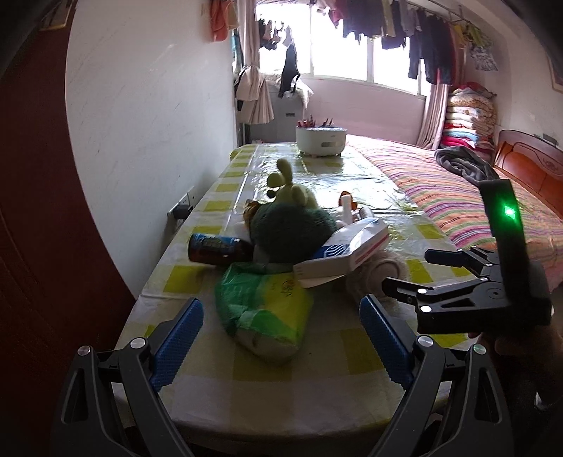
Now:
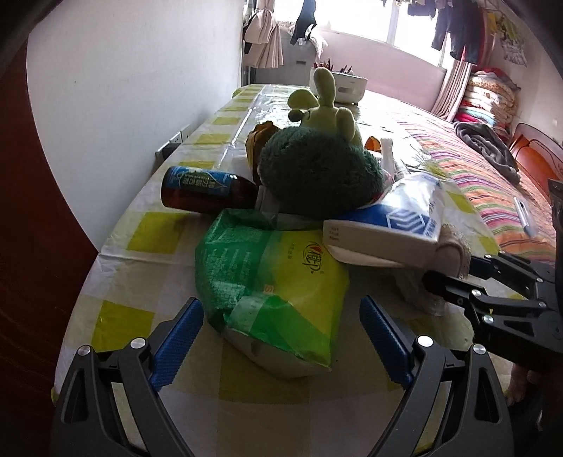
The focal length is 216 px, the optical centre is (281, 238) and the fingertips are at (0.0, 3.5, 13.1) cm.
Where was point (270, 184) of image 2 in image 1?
[260, 243]
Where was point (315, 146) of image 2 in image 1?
[281, 214]
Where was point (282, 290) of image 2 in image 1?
[268, 307]
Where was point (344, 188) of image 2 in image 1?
[302, 238]
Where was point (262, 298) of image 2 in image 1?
[256, 311]
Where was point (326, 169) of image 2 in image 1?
[288, 228]
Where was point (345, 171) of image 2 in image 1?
[301, 226]
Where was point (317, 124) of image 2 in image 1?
[283, 198]
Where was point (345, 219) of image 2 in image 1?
[305, 260]
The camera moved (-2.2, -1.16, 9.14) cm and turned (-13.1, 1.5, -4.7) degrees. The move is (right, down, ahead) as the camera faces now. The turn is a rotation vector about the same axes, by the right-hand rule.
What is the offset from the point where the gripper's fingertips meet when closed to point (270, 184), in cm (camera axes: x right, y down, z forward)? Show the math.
Match in image 1: (260, 243)
Lens distortion: small
Corrected for the turn = (260, 243) rotated by (13.1, -1.5, 4.7) degrees = (255, 191)
Disparity in x = 255 - 270 = -15 px
Pixels from centre = 255 - 281 = -26 px
Depth = (focal length * move right - pixels from centre * move ahead) / disparity = (216 * (-2.2) - (-26) * 9.14) / (-15) = (-475.2 - (-237.64)) / (-15) = -237.56 / (-15) = 15.8 cm
Right of the camera ≈ -0.9 cm
Down from the camera ≈ -4.1 cm
Offset = (right, down, depth) - fingertips = (-0.9, -4.1, 15.8) - (0.0, 3.5, 13.1) = (-0.9, -7.6, 2.7) cm
If I closed now, would that point be between the fingertips? no
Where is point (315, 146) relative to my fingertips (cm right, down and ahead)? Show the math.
Match in image 1: (281, 214)
Lens distortion: too large to triangulate
Depth by eye ≈ 14.1 cm
Right of the camera ≈ 2.4 cm
Down from the camera ≈ -6.5 cm
Offset = (right, down, depth) - fingertips = (2.4, -6.5, 14.1) - (0.0, 3.5, 13.1) = (2.4, -10.0, 1.0) cm
If I closed now, would that point be between the fingertips? no
